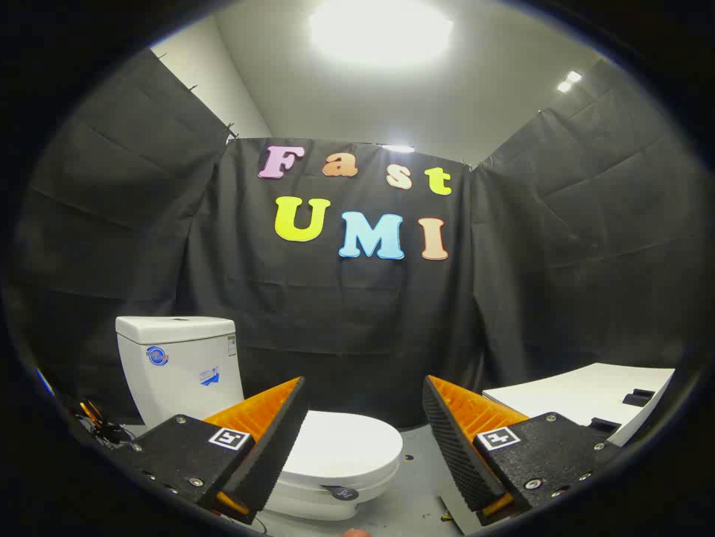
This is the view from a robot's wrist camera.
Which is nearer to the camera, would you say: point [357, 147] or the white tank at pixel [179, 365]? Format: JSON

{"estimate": "white tank at pixel [179, 365]"}

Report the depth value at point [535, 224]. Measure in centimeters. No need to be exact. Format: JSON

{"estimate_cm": 92}

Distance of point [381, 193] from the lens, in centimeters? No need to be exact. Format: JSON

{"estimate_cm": 150}

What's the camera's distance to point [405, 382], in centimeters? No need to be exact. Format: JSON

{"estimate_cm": 112}

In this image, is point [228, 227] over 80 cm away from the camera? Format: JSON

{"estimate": true}

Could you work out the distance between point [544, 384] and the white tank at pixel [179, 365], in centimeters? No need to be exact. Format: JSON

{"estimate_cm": 78}

